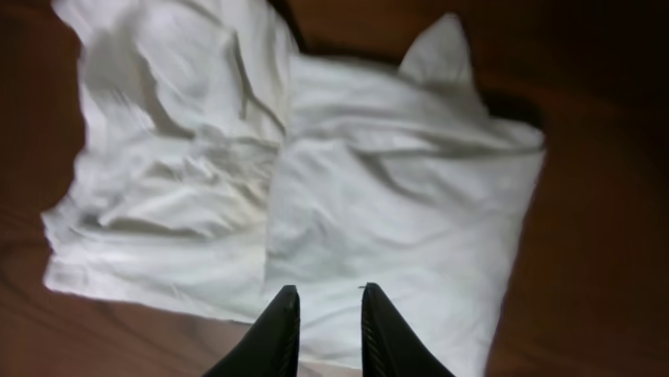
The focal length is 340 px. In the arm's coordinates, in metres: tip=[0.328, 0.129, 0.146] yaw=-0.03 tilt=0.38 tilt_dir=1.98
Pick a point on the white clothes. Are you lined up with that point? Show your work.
White clothes: pixel (365, 189)
Spot straight below the gripper: (363, 225)
Error right in the image ≈ 0.001 m
Error up in the image ≈ 0.023 m
Image right, in the arm's axes = (cos(yaw), sin(yaw)) = (cos(-0.03), sin(-0.03)) = (1.000, -0.030)
Image up, in the arm's axes = (-sin(yaw), cos(yaw)) = (0.030, 1.000)
Move = error right × image right + error up × image up = 0.001 × (1.000, -0.030) + 0.023 × (0.030, 1.000) = (0.002, 0.023) m
New position = tip + move = (0.328, 0.129) + (0.002, 0.023) = (0.330, 0.152) m
Length of the move = √(0.002² + 0.023²) = 0.023 m
Lined up (within 0.02 m)? 0.023 ≥ 0.02, so no
